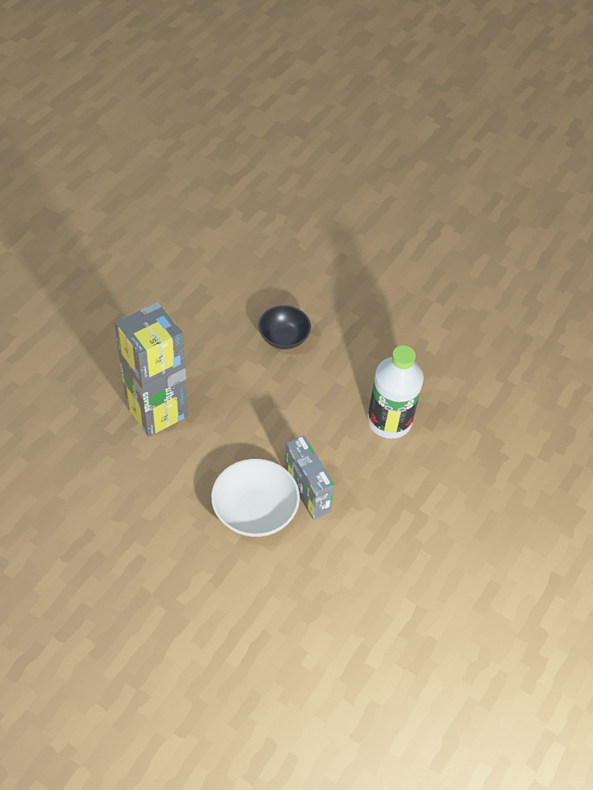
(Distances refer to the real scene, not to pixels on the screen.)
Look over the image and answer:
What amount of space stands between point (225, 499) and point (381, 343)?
0.363 metres

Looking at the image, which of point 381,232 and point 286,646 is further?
point 381,232

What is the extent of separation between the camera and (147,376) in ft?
4.531

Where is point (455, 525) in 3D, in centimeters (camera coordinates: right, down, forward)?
(21.7, 17.8, 143.5)

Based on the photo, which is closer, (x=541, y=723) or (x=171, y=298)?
(x=541, y=723)

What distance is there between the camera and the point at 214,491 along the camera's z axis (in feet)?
4.628

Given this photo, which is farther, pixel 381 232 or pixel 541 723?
pixel 381 232

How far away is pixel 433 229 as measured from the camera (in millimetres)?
1752

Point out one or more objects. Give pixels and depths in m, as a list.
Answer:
- bowl (284, 326): 1.613 m
- bottle (395, 394): 1.422 m

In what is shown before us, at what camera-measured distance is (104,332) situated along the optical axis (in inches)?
62.77

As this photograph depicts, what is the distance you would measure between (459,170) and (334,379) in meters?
0.513

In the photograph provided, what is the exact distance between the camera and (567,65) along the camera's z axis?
2.020 m

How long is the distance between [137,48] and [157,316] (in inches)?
32.73

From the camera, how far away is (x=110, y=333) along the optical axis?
1593mm

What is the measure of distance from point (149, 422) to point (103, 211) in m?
0.452

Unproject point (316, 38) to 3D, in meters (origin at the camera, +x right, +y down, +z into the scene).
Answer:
(0.038, -0.687, 2.028)

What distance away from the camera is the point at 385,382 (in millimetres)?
1423

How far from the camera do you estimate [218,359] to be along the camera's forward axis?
1.576m
